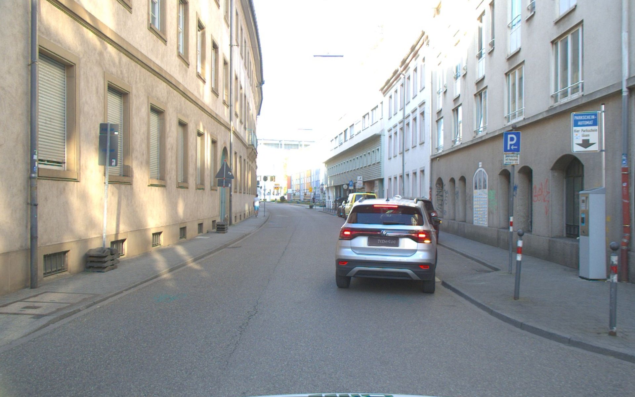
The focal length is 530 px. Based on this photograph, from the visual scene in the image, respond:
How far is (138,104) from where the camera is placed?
14209 millimetres

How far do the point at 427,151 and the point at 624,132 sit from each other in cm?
1900

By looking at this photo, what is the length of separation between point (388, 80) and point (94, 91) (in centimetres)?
3077

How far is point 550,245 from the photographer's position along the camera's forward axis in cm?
1322

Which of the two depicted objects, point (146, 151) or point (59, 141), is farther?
point (146, 151)

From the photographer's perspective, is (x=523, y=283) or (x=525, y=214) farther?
(x=525, y=214)

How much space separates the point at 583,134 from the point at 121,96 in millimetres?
10698

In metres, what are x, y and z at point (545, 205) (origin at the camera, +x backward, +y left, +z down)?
(-13.65, -5.70, 0.26)

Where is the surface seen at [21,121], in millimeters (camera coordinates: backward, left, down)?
(-8809, 4968, -1162)

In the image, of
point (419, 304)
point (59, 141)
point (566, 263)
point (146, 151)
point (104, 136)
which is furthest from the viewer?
point (146, 151)

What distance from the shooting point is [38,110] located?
941cm

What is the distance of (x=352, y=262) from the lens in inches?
348

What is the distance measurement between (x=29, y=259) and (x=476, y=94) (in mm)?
16104

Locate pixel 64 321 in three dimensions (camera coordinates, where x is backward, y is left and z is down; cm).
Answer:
(-678, 328, 152)

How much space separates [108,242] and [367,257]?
6668 millimetres

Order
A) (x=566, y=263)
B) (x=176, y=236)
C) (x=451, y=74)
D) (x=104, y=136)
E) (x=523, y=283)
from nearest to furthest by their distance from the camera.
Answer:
1. (x=523, y=283)
2. (x=104, y=136)
3. (x=566, y=263)
4. (x=176, y=236)
5. (x=451, y=74)

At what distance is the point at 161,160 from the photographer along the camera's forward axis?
1647 cm

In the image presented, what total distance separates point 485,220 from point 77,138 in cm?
1341

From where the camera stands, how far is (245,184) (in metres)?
37.4

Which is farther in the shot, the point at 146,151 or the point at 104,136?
the point at 146,151

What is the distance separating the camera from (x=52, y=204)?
9.83m

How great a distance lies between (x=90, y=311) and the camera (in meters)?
7.29

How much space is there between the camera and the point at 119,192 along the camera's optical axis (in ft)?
42.5
